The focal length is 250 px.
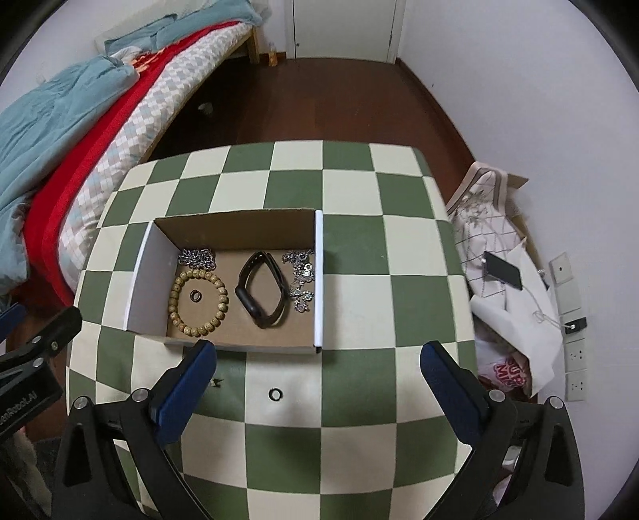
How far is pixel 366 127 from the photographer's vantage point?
1044mm

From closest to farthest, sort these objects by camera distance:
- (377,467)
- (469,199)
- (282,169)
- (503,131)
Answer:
1. (377,467)
2. (282,169)
3. (469,199)
4. (503,131)

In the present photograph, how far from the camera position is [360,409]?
209mm

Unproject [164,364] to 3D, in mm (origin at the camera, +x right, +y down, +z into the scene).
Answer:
(-169, 103, 220)

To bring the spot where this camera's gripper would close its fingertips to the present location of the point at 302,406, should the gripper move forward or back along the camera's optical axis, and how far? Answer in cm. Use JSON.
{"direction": "forward", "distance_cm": 8.1}

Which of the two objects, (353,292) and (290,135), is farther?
(290,135)

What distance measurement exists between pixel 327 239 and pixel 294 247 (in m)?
0.041

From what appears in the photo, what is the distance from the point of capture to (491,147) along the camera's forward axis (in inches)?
29.17

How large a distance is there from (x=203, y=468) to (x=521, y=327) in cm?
64.6

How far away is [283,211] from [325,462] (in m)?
0.243

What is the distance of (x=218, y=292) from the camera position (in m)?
0.252

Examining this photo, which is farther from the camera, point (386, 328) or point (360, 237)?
point (360, 237)

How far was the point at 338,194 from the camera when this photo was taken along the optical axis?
30.7cm

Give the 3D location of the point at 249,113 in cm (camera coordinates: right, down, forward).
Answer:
(-37.1, -85.0, 109.5)

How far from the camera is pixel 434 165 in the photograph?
0.957m

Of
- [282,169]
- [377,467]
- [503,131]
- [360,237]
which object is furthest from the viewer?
[503,131]

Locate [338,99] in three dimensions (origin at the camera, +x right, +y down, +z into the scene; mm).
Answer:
(118, -978, 1155)

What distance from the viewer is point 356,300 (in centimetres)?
25.3

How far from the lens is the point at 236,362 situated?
0.226 m

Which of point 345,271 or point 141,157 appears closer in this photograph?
point 345,271

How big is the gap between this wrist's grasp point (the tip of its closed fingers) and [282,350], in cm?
8.5

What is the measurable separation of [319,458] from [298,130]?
46.73 inches

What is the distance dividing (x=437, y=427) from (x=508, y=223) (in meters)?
0.704

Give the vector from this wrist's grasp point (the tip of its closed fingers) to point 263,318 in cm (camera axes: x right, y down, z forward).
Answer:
(-5.1, 0.6, 9.0)

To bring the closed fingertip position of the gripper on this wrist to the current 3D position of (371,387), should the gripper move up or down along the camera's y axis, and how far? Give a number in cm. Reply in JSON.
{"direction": "down", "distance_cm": 7.7}

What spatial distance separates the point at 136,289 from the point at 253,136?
105.7 centimetres

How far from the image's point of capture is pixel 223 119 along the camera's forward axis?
108.2 centimetres
